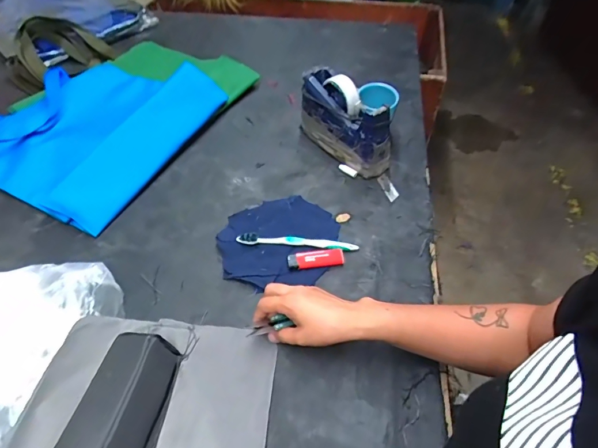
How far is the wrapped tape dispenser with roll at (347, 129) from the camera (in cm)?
67.0
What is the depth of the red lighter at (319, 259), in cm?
54.3
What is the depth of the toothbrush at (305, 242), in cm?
56.1
